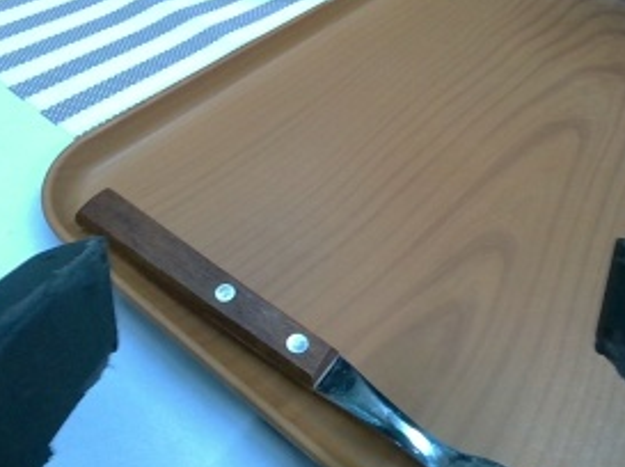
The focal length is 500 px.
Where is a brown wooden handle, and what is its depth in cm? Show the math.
Location: (182, 271)
Edges: (193, 304), (218, 268)
Span in the image = √((218 − 193)² + (304 − 268)²) = 44 px
Physical span ≈ 1.3 cm
Distance = focal length × physical span ÷ span in the image = 500 × 1.3 ÷ 44 = 14.8 cm
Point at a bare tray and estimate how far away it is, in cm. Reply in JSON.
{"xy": [502, 113], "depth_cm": 24.5}
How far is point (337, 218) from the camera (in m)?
0.19
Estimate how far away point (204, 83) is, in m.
0.22
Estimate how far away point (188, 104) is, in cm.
21.7
